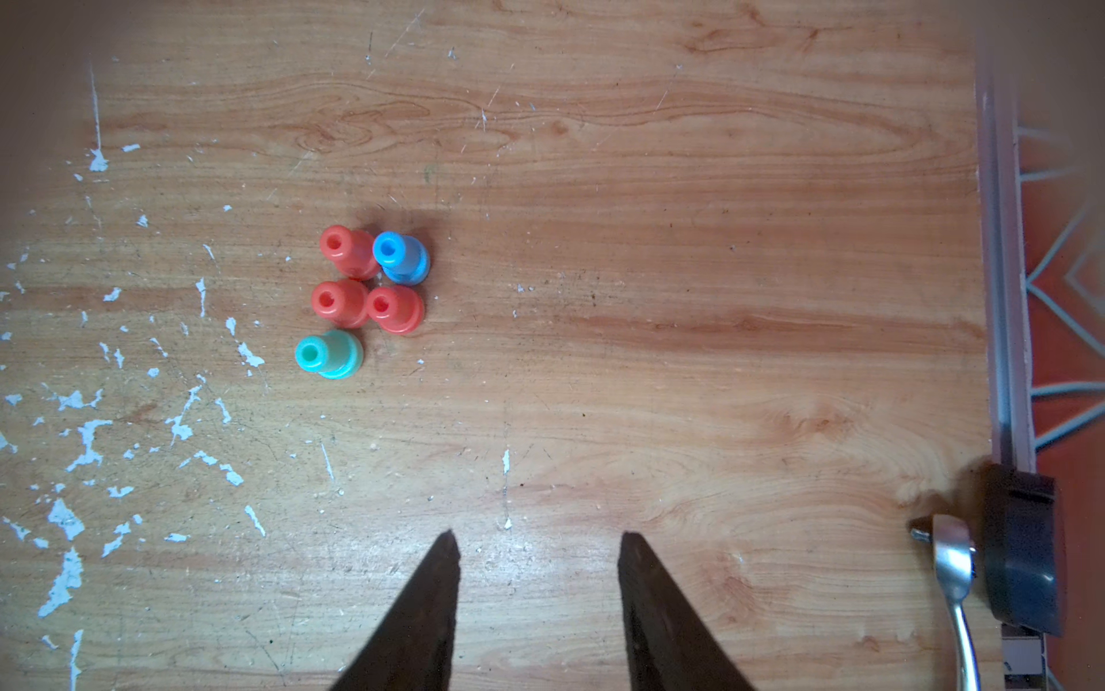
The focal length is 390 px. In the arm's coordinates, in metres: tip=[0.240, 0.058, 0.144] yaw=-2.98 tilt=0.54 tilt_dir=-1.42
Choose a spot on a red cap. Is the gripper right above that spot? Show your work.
Red cap: pixel (347, 246)
Spot straight below the gripper: (541, 448)
Gap right in the picture ≈ -0.100 m
Gap up in the picture ≈ 0.101 m
Picture right, in the arm's axes = (cos(yaw), sin(yaw)) = (cos(-2.98), sin(-2.98)) = (-0.987, -0.161)
Picture up, in the arm's axes = (-sin(yaw), cos(yaw)) = (0.161, -0.987)
Move = gap right · picture right + gap up · picture up = -0.100 · (-0.987, -0.161) + 0.101 · (0.161, -0.987) = (0.115, -0.084) m
Target = tip + move = (0.240, 0.058) + (0.115, -0.084) = (0.355, -0.026) m
Length of the move = √(0.115² + (-0.084)²) = 0.142 m
Lined up (within 0.02 m)? 0.142 ≥ 0.02, so no
